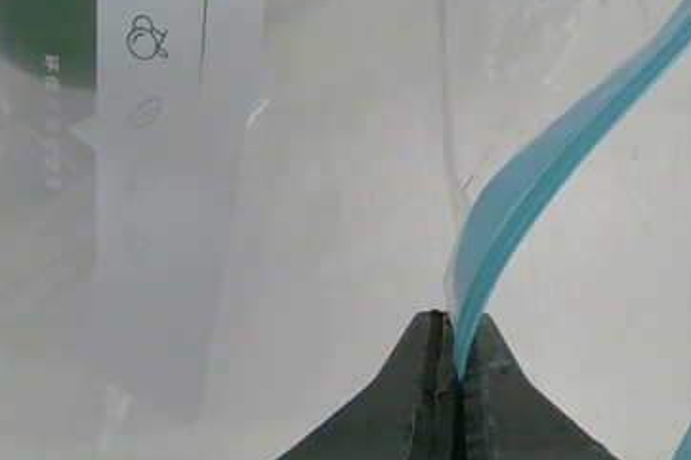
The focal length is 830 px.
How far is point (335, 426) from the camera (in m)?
0.093
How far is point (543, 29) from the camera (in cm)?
31.5
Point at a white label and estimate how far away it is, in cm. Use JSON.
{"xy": [168, 146], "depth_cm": 28.7}
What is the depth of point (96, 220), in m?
0.282
